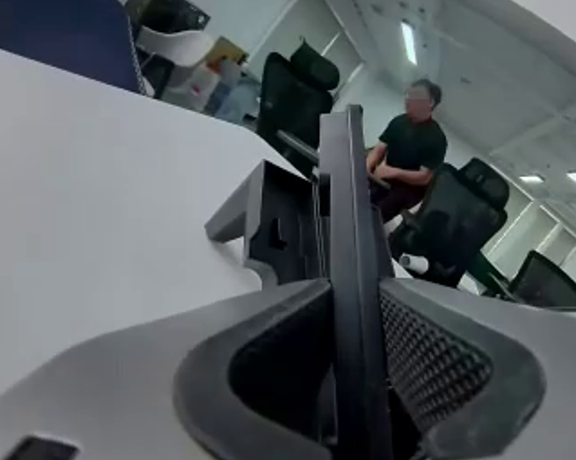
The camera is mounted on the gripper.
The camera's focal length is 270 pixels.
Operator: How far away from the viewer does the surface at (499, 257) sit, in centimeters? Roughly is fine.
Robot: roughly 442cm
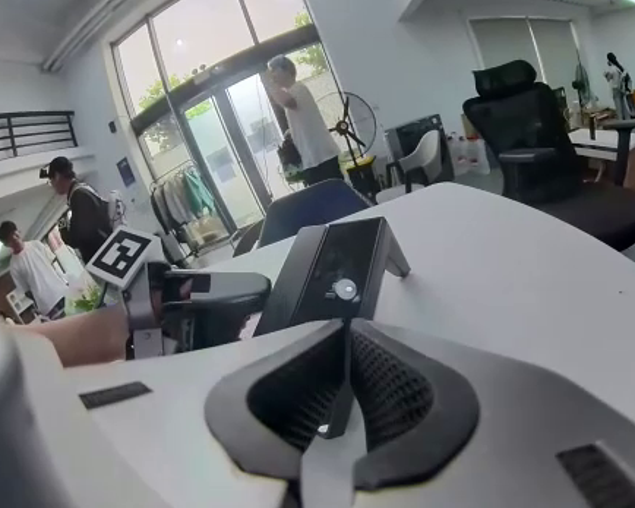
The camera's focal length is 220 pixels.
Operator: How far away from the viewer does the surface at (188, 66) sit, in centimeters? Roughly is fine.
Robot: roughly 256cm
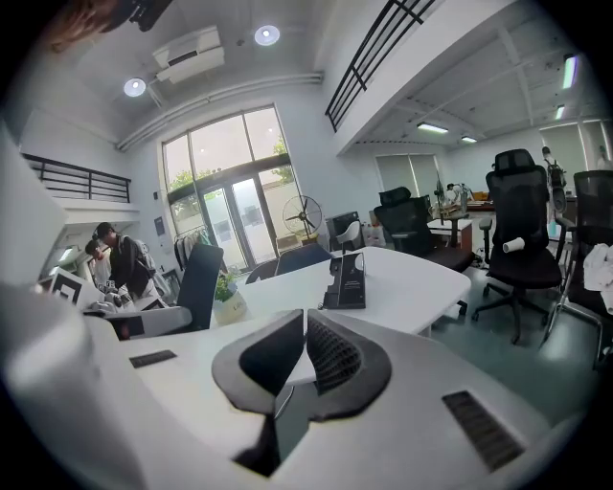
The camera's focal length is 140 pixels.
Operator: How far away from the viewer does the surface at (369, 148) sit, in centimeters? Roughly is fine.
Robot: roughly 352cm
